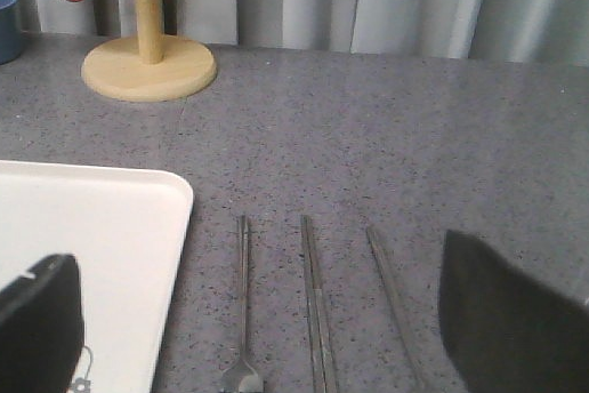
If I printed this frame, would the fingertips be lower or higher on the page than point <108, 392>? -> higher
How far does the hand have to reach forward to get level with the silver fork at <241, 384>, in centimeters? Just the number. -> 15.3
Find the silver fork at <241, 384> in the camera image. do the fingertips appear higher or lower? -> higher
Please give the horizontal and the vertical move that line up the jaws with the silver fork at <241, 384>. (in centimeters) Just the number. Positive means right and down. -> -1.2, 17.3
